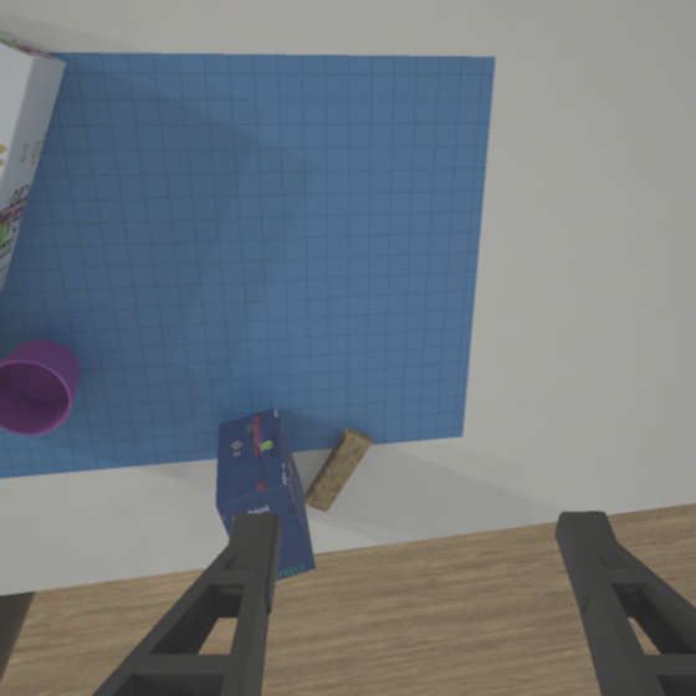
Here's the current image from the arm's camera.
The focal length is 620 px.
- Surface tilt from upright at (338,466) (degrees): 89
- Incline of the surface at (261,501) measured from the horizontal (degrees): 1
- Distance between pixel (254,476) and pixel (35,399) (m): 0.146
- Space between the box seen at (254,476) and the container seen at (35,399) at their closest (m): 0.086
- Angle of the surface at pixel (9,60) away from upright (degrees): 90
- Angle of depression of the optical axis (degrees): 65
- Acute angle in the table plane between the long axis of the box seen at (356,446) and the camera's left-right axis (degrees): 59
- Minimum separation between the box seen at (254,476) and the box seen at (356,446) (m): 0.007
